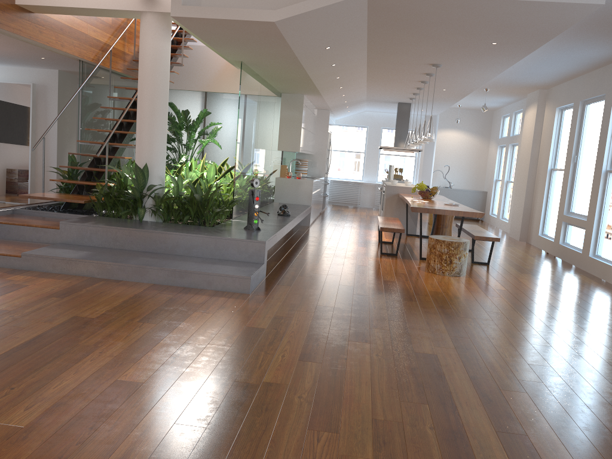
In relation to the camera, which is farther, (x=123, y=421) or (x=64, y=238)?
(x=64, y=238)

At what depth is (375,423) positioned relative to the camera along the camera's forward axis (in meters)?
2.45

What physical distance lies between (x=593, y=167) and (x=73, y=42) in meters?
7.13

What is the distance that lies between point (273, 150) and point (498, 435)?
23.1 ft

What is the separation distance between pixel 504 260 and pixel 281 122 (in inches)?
171

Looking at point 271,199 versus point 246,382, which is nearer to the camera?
point 246,382

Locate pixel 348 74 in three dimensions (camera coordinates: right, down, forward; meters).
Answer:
(0.62, -2.25, 7.68)

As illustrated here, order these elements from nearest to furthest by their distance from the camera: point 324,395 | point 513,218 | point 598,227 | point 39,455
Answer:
1. point 39,455
2. point 324,395
3. point 598,227
4. point 513,218

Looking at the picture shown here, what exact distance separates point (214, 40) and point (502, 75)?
16.4 ft

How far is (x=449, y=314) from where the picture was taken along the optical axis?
4413 mm

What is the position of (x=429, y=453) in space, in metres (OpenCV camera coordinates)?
(0.52, 0.94, 2.23)

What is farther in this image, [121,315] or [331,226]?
[331,226]

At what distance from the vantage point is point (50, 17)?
6318 millimetres

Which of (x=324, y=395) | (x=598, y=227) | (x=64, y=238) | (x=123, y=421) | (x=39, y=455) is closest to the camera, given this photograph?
(x=39, y=455)

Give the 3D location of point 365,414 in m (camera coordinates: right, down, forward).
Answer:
(0.28, 0.88, 2.53)

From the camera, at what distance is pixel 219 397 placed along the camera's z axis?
2.58m

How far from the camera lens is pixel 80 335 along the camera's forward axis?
3259 mm

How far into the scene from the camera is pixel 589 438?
8.10 ft

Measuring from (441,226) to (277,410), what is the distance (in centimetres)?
712

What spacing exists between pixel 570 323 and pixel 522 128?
7.07 metres

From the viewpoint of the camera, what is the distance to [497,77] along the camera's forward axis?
8470mm

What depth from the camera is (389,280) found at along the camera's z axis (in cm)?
551

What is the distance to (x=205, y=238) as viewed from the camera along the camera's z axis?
5137mm
